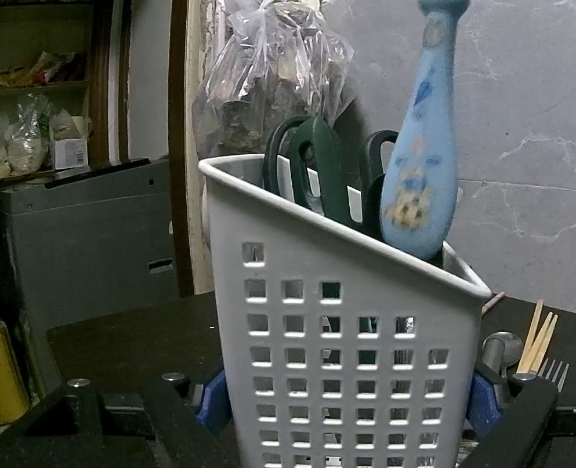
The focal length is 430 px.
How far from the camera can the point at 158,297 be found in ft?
3.845

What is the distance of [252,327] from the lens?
0.360 ft

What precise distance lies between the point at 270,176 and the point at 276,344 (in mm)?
79

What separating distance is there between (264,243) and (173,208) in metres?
0.823

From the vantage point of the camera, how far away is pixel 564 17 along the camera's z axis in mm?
373

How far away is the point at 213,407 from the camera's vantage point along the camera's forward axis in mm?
107

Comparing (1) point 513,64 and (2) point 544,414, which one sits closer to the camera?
(2) point 544,414

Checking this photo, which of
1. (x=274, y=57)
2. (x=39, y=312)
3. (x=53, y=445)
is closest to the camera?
(x=53, y=445)

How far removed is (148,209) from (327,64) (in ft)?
2.431

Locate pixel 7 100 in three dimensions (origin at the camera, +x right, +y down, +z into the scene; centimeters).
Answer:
(-122.9, -57.7, 151.4)

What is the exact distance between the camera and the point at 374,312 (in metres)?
0.102

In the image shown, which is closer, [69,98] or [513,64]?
[513,64]

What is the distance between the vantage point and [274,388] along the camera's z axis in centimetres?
11.1

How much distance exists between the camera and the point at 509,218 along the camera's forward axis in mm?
476

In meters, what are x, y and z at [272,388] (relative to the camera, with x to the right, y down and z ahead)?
(-0.005, 0.041, 0.111)

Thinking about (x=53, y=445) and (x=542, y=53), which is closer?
(x=53, y=445)

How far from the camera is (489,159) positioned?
0.486 m

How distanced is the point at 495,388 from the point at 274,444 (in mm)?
64

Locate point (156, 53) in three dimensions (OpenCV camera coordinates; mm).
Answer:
(-482, -635, 1394)

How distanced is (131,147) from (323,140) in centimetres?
168.4

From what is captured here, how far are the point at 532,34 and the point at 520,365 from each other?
373 millimetres

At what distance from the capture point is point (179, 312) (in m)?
0.478

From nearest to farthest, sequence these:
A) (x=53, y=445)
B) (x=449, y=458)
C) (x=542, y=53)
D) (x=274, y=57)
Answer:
1. (x=53, y=445)
2. (x=449, y=458)
3. (x=542, y=53)
4. (x=274, y=57)
